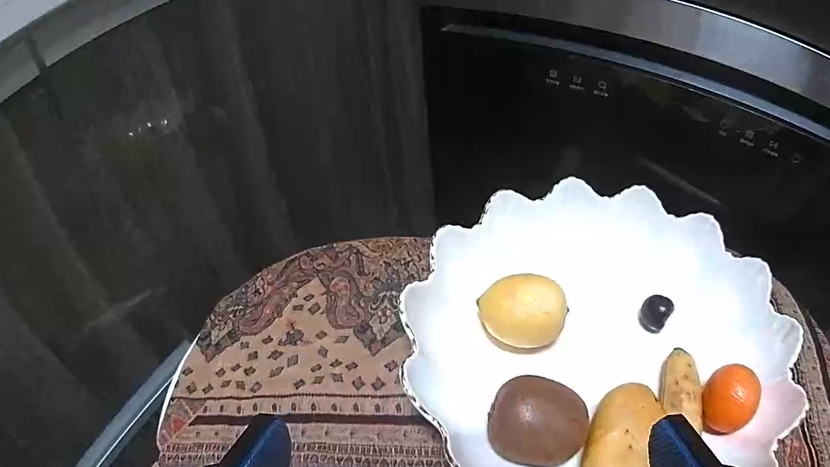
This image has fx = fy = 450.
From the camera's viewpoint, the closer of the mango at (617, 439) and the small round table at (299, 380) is the mango.
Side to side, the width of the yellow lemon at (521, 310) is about 63 mm.
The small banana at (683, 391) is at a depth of 277 mm.
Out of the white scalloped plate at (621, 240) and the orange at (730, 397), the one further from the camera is the white scalloped plate.
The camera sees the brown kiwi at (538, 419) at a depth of 251 mm.
